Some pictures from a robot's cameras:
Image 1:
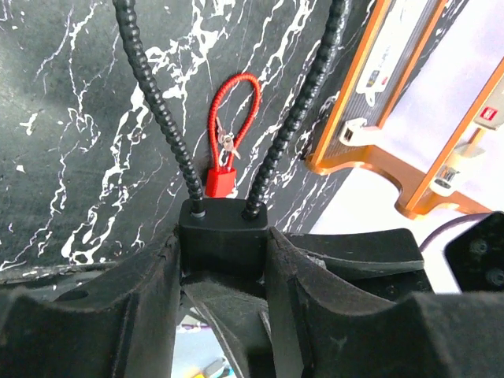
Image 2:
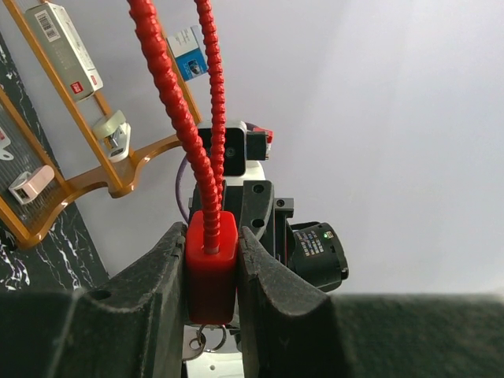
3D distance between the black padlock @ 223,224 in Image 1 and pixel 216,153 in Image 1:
243 millimeters
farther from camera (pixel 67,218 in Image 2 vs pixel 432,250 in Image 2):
pixel 432,250 in Image 2
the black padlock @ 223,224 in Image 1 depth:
125 millimeters
